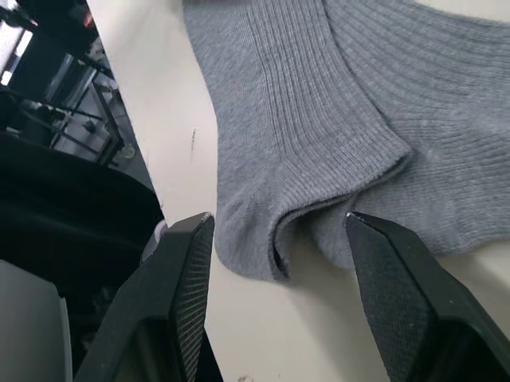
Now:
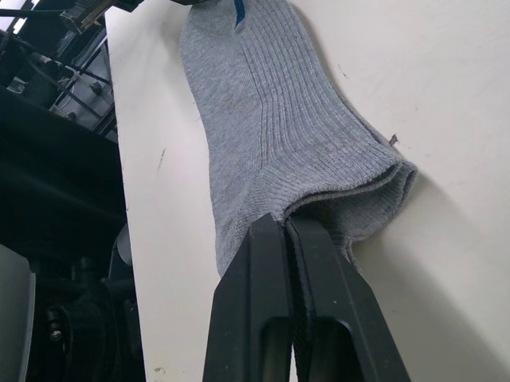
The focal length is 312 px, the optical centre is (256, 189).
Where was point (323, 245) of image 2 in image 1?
on the gripper
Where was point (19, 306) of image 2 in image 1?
[53, 335]
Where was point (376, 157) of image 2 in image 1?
moved
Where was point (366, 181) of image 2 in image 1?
moved
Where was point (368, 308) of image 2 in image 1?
on the gripper
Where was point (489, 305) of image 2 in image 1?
out of view
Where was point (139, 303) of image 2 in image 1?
hidden
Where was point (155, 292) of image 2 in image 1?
[214, 286]
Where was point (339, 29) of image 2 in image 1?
out of view
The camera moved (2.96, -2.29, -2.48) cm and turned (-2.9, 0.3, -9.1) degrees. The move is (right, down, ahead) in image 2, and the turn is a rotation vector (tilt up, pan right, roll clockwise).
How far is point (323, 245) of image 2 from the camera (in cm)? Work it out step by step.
In image 1: it moves with the camera, so can't triangulate
Depth by eye ≈ 7.3 cm
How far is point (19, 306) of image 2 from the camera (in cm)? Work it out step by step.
In image 1: (53, 335)
Lens distortion: small
Corrected for the turn = (53, 335) rotated by (2.9, -0.3, 9.1) degrees = (36, 284)
Parallax in y = 284 - 306 = -22 px
Pixels from centre = 284 - 189 = 95 px
Depth = (focal length * move down - pixels from centre * move ahead) / parallax = (312 * (-2.29) - 95 * (-2.48)) / (-22) = (-714.48 - (-235.6)) / (-22) = -478.88 / (-22) = 21.8 cm
